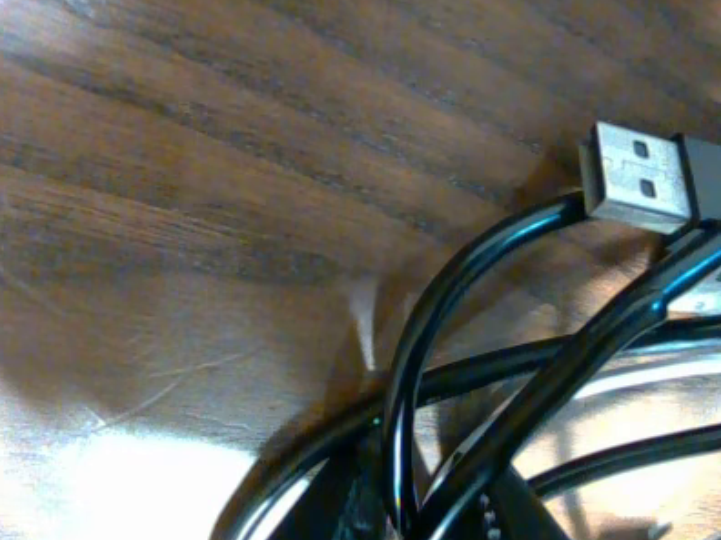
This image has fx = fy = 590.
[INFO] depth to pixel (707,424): 0.11 meters.
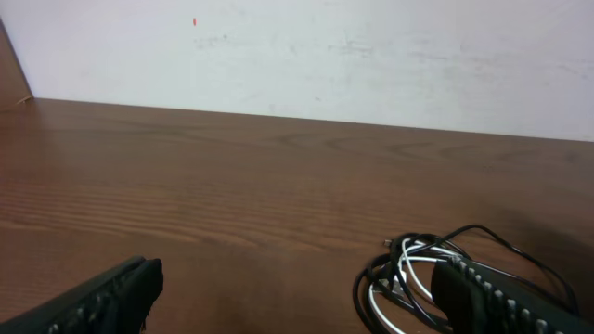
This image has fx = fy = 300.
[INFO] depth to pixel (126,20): 0.49 meters.
